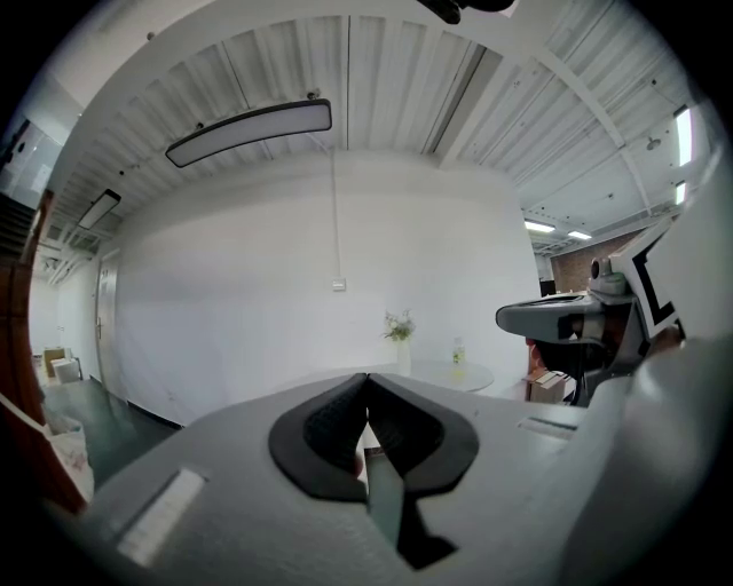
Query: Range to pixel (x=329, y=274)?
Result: 116.5 cm
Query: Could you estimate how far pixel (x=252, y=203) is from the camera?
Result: 118.6 cm
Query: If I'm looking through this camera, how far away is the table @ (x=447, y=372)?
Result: 85.5 cm
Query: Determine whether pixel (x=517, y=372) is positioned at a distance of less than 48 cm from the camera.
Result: no
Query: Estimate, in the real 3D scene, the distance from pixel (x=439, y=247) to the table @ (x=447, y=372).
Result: 89.2 cm
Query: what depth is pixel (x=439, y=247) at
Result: 125.1 cm
